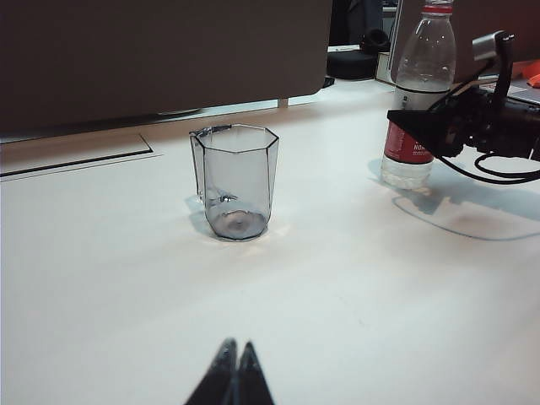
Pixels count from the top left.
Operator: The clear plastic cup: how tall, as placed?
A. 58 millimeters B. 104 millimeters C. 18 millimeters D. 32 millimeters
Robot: B
